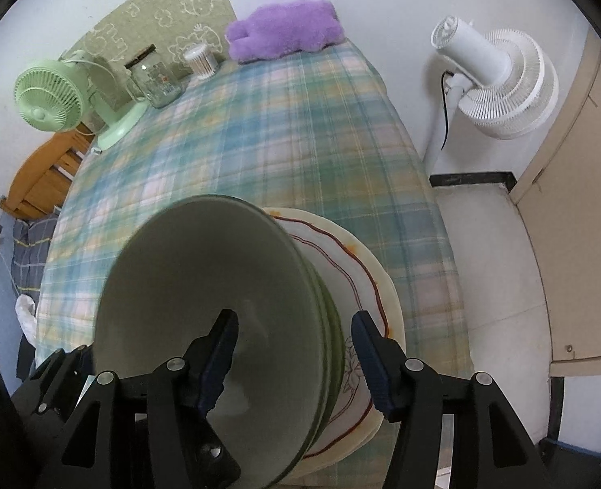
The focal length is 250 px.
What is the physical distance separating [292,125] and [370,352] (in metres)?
0.28

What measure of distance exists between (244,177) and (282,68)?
0.26 meters

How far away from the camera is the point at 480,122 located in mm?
364

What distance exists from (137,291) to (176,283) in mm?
24

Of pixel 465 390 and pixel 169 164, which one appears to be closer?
pixel 465 390

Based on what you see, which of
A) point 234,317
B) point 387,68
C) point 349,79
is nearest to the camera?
point 234,317

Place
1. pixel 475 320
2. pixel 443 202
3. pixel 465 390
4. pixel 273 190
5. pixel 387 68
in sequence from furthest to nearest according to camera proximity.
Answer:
pixel 443 202 > pixel 475 320 > pixel 387 68 > pixel 273 190 > pixel 465 390

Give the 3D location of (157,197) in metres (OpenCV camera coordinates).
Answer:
(-0.192, -0.066, 0.295)

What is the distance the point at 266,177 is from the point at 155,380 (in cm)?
23.4

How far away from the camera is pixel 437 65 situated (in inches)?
18.05

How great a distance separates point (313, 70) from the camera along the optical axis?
1.119ft

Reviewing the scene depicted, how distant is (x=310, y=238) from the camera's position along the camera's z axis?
0.554 feet

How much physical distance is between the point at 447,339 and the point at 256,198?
225 millimetres

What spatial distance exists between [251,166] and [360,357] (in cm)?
23.9

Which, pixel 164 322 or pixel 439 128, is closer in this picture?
pixel 164 322

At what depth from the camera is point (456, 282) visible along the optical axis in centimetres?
18.4

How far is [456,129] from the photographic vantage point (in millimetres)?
678

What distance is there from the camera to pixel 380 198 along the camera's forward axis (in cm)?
22.6

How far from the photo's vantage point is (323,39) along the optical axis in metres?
0.35

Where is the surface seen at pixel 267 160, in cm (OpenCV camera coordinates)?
(-3.8, -9.7, 27.4)

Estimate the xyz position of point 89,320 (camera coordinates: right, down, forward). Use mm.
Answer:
(-296, 105, 245)

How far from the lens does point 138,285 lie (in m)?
0.11
